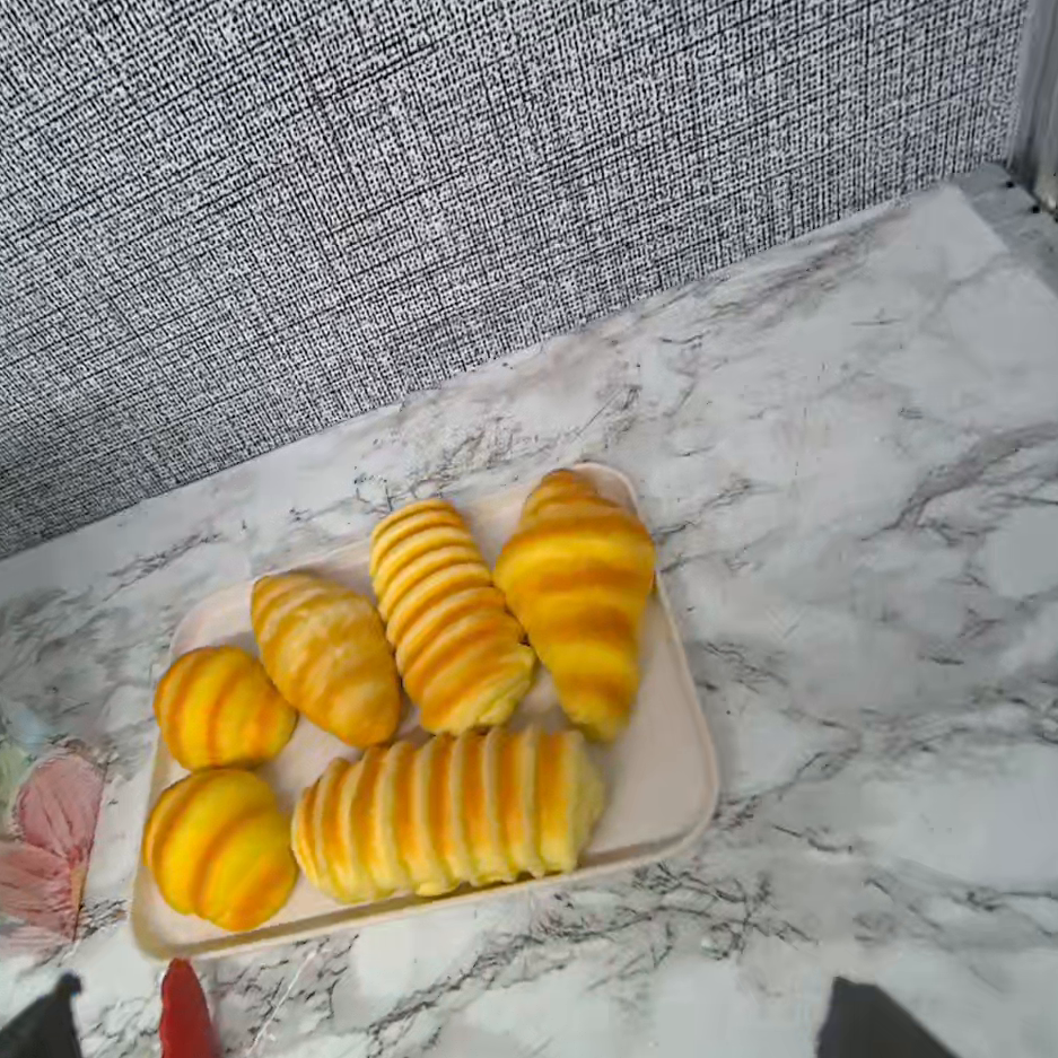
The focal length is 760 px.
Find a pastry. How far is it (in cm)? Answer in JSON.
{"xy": [315, 626], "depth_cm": 40.4}
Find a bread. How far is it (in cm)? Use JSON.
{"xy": [466, 664], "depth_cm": 37.1}
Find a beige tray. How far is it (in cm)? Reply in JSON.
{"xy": [662, 762], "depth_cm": 35.0}
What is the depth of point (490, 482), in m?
0.491
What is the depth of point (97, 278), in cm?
51.8
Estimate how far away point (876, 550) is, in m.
0.367
